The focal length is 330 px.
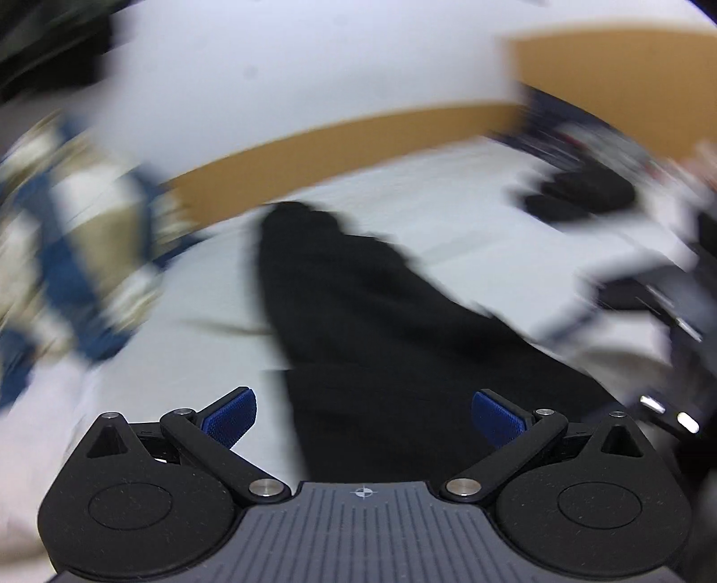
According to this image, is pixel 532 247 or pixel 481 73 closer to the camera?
pixel 532 247

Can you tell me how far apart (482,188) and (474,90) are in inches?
31.83

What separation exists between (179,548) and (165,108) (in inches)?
50.31

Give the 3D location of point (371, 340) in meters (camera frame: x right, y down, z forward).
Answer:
(0.010, 0.037, 0.377)

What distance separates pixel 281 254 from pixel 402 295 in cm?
27.8

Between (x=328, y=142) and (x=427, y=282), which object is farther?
(x=328, y=142)

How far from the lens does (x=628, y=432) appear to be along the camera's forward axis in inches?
2.60

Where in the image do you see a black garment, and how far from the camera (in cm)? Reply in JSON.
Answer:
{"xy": [359, 314], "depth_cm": 41.6}

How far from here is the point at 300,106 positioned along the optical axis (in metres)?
1.04

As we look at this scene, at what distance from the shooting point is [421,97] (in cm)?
117.3

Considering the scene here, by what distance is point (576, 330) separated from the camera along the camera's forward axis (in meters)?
0.33

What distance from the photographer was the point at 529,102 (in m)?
1.16

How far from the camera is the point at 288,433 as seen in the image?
0.30 metres

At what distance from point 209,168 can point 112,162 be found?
1.189 feet

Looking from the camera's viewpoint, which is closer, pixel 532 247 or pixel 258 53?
pixel 532 247

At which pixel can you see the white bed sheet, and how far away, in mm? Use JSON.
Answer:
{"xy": [206, 323], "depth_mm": 531}

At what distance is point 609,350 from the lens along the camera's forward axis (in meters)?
0.29

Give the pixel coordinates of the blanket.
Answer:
(67, 251)

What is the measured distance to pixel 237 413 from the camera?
11.4 centimetres

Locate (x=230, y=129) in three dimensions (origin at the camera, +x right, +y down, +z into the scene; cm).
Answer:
(-46.7, -63.2, 98.5)
